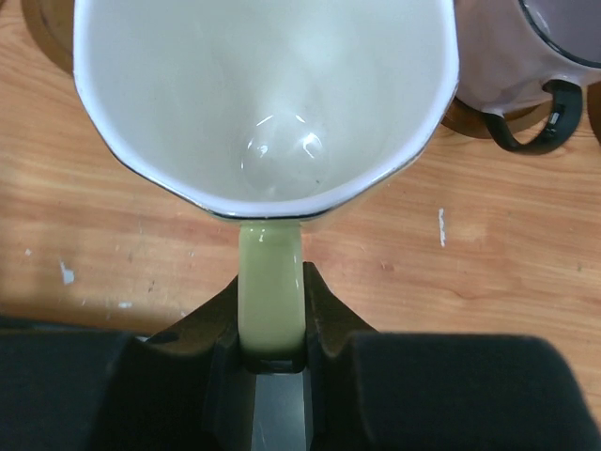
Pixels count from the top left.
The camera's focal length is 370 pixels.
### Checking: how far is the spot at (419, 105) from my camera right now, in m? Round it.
0.09m.

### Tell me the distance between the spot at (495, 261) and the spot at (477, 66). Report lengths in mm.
133mm.

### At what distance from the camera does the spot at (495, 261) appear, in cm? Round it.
26cm.

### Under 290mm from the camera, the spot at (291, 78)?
Yes.

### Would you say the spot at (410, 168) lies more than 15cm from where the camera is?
Yes.

